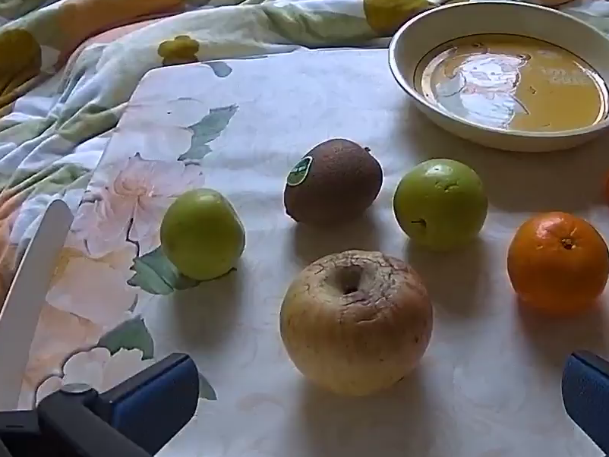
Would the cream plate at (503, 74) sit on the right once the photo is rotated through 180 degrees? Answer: no
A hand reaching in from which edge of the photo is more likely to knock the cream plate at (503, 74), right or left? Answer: right
